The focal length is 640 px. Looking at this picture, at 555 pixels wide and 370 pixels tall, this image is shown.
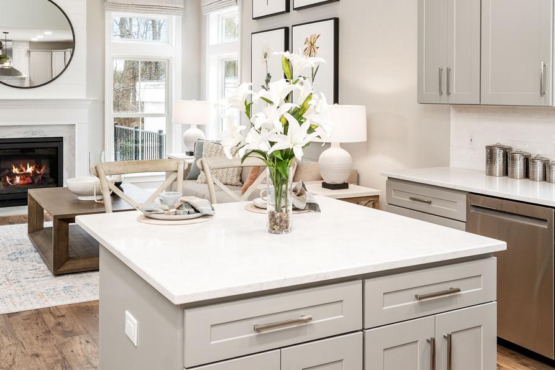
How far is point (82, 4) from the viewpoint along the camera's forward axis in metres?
7.28

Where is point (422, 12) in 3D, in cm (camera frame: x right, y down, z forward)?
(96, -115, 409)

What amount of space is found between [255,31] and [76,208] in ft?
9.21

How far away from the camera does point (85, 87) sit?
7458 millimetres

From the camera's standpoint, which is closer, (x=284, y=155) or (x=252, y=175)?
(x=284, y=155)

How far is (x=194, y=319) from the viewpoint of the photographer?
1.73 m

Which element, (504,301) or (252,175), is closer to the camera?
(504,301)

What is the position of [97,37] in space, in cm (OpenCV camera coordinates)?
(-215, -178, 749)

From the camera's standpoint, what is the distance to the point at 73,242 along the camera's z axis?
18.8 feet

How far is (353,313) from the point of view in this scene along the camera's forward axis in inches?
78.5

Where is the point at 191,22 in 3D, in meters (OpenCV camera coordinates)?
(-1.10, -2.10, 8.01)

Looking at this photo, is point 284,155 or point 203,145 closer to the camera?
point 284,155

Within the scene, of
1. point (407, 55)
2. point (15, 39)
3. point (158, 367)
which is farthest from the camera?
point (15, 39)

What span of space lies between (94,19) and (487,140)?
513cm

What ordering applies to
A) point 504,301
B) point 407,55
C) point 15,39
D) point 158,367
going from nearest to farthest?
point 158,367 → point 504,301 → point 407,55 → point 15,39

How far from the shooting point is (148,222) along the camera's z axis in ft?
8.25

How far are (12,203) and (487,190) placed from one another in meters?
5.57

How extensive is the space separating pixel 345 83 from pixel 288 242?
3.33 m

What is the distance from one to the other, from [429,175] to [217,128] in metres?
4.04

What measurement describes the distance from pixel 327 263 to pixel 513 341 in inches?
76.9

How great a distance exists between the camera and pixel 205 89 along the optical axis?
26.5ft

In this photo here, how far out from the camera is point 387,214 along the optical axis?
276cm

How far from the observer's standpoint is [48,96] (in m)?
7.26
